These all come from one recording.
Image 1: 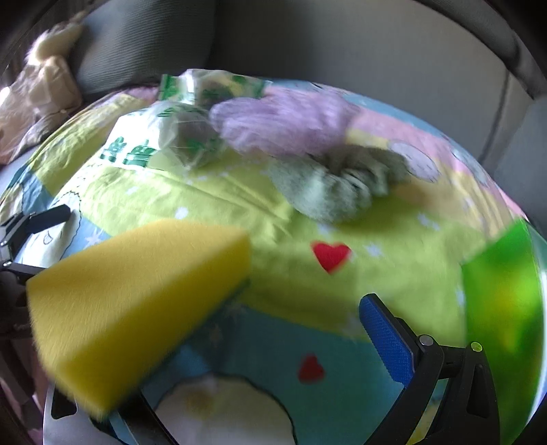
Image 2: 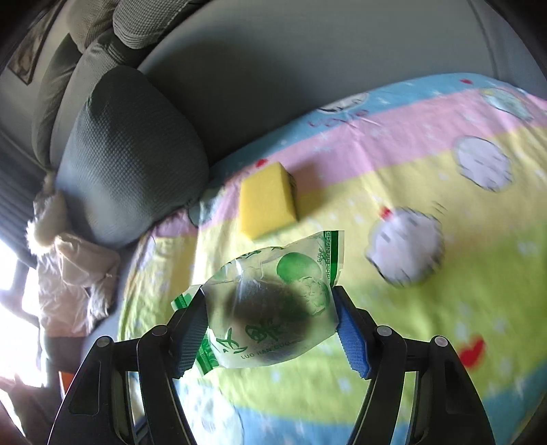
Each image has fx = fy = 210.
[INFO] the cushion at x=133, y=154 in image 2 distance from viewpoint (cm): 28
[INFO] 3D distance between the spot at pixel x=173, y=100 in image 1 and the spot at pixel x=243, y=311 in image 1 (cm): 22
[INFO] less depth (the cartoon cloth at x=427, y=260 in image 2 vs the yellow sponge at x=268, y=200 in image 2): cartoon cloth
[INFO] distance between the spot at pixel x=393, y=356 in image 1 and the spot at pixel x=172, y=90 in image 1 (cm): 29
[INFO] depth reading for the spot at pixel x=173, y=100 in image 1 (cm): 18
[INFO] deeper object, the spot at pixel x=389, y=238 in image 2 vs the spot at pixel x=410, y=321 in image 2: spot at pixel x=389, y=238 in image 2
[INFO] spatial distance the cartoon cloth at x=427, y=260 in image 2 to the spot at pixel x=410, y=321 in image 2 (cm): 5
